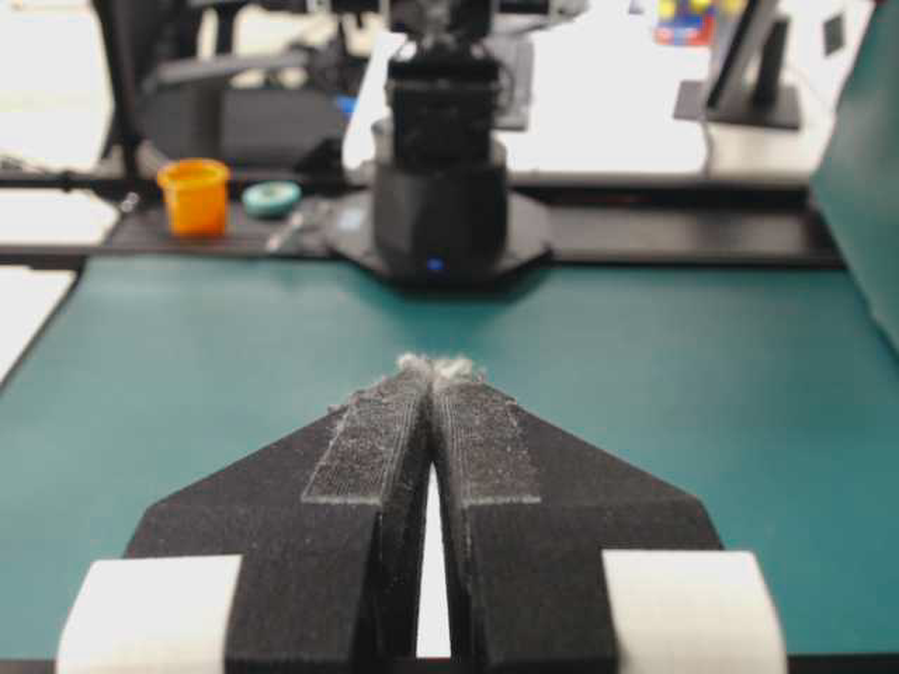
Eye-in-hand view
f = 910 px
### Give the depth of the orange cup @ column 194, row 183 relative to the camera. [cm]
The orange cup @ column 194, row 183 sits about 84.7 centimeters away.

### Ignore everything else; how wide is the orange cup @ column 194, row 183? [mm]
Roughly 56 millimeters.

